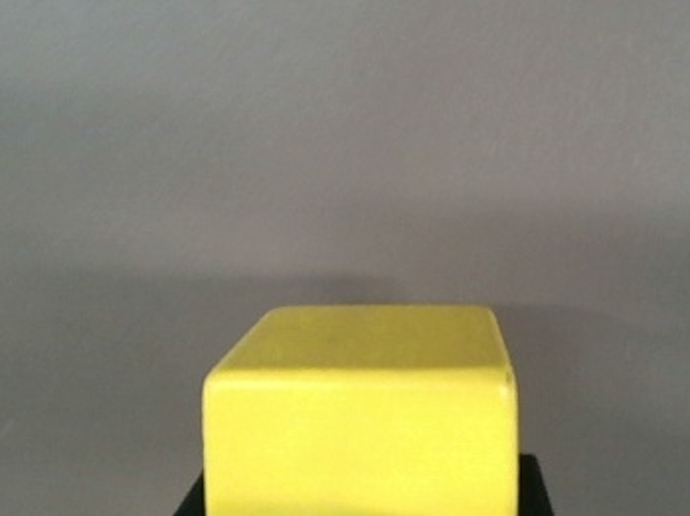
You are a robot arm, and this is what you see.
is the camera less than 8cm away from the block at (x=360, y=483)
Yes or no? No
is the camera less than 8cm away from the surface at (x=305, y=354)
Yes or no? No
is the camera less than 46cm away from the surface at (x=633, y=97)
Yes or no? Yes
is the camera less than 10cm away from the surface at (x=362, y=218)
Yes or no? No
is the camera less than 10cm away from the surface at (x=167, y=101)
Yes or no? No
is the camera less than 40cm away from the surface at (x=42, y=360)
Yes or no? Yes
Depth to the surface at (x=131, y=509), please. The depth is 22.5cm.
